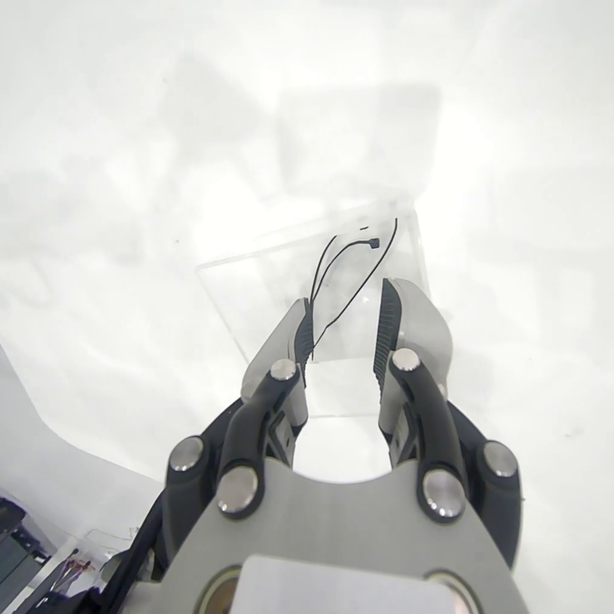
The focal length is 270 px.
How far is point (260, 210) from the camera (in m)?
0.14
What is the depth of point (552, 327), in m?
0.14
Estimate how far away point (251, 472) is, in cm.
6.0
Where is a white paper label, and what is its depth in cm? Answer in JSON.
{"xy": [280, 600], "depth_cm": 4.7}
